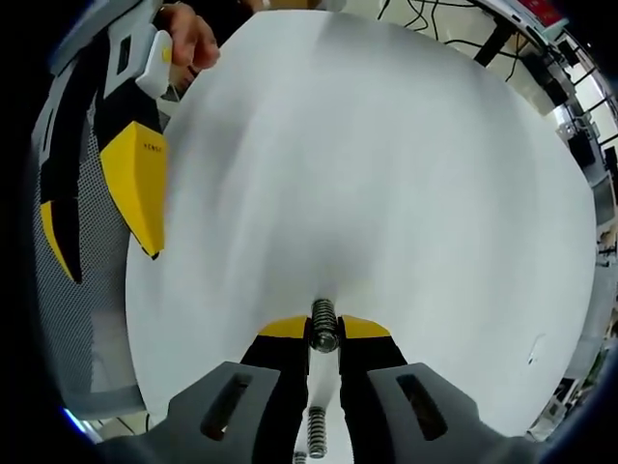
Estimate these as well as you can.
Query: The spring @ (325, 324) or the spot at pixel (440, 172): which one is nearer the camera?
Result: the spring @ (325, 324)
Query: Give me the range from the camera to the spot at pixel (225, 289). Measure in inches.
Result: 5.7 inches
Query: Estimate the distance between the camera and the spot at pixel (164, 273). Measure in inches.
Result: 5.7 inches
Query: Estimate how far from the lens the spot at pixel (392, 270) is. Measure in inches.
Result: 5.8 inches
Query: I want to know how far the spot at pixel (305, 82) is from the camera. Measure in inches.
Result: 6.5 inches
